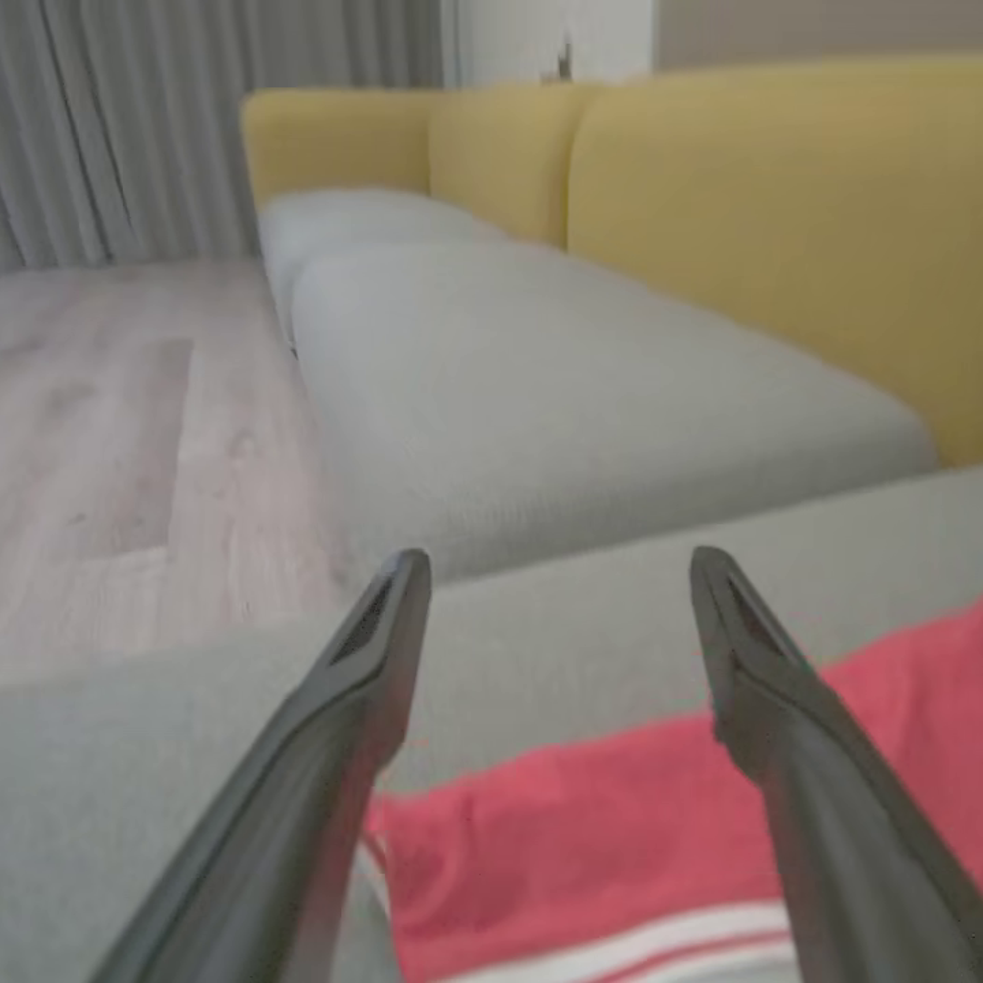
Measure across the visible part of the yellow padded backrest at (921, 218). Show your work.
Real size ≈ 41.9 cm
Edges: (915, 57), (929, 425)
Apparent size = √((929 - 915)² + (425 - 57)²) = 368 px
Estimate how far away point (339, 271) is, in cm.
113.7
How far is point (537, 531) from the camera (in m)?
0.507
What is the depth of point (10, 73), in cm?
243.9
